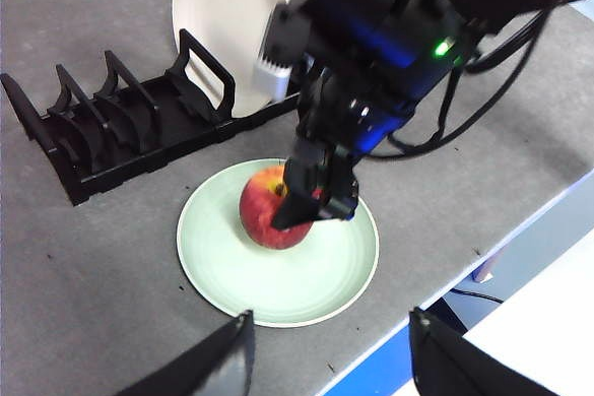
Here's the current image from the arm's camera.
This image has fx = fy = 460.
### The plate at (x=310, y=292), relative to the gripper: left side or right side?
left

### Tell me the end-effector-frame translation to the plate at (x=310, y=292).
2.2 cm to the left, 14.2 cm down, 28.4 cm forward

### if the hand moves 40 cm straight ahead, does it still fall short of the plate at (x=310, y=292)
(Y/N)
N

